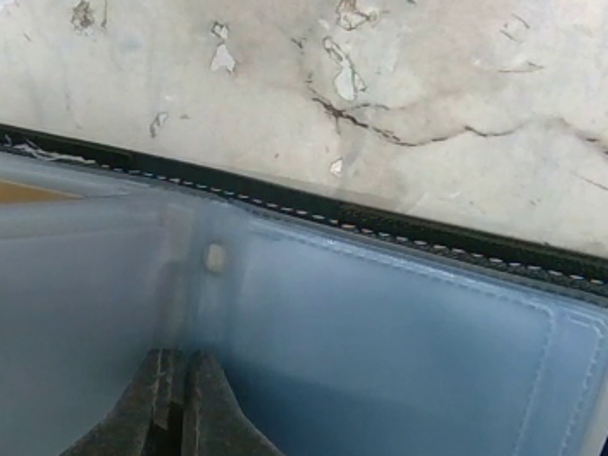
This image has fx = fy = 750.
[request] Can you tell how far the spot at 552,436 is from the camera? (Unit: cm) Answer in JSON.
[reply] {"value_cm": 12.2}
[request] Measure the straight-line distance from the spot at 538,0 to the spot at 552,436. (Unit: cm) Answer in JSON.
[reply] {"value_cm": 6.7}
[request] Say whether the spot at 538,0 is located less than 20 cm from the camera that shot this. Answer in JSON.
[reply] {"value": true}
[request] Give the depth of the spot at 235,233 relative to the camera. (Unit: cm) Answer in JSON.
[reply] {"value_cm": 13.8}
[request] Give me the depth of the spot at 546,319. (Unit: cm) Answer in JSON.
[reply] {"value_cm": 12.0}
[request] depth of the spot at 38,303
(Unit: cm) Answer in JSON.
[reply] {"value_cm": 13.0}
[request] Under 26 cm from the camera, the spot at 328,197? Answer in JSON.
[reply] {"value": true}
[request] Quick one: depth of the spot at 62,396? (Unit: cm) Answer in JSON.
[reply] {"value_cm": 14.0}
